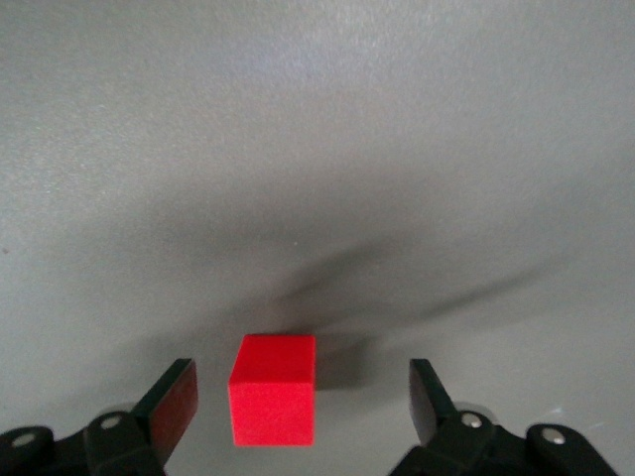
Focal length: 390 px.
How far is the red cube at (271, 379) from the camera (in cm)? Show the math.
Real size ≈ 4.7 cm
Edges: (271, 335), (271, 445)
Size in pixels = 445 − 335 = 110 px
Depth = focal length × real size / size in pixels = 390 × 4.7 / 110 = 16.7 cm
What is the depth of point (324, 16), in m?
0.14
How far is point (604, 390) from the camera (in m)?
0.19
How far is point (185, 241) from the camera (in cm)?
17.0
